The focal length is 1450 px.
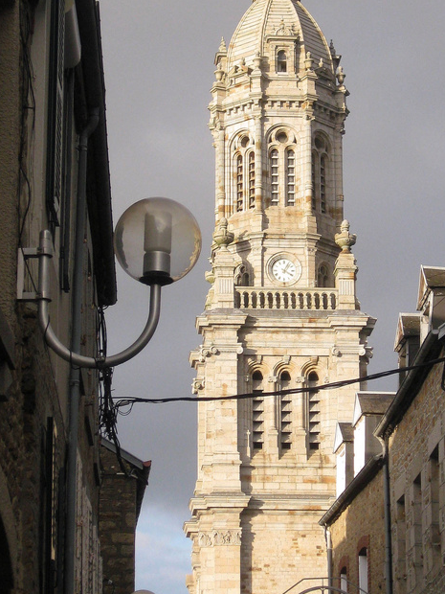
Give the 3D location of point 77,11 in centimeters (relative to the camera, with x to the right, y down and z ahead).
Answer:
(-124, -245, 1267)

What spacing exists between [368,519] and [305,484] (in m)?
41.8

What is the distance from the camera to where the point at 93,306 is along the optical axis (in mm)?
18407

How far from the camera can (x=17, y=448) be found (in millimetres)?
8976

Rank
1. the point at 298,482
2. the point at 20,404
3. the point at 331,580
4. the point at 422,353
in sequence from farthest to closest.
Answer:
the point at 298,482
the point at 331,580
the point at 422,353
the point at 20,404

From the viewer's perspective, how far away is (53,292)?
10192 millimetres

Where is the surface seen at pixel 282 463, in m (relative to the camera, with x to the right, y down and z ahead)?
(2.84, 7.84, 68.25)

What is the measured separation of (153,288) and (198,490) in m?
60.8

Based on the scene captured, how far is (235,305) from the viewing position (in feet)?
233

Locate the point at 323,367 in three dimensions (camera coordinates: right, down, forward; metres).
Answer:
(4.90, 3.40, 69.96)

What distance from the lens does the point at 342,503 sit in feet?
97.1

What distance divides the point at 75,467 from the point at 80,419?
219 centimetres

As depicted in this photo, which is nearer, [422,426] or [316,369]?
[422,426]

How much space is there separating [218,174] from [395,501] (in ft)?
182

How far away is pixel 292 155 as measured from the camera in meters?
77.9

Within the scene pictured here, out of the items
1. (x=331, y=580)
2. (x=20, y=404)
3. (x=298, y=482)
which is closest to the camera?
(x=20, y=404)

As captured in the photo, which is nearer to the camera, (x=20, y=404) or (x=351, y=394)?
(x=20, y=404)

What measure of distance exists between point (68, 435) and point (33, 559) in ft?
10.2

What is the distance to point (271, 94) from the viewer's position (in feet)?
258

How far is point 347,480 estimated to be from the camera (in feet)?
101

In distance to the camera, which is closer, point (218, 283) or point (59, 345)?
point (59, 345)

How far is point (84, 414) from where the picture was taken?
51.5ft

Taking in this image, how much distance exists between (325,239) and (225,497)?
16.2 m
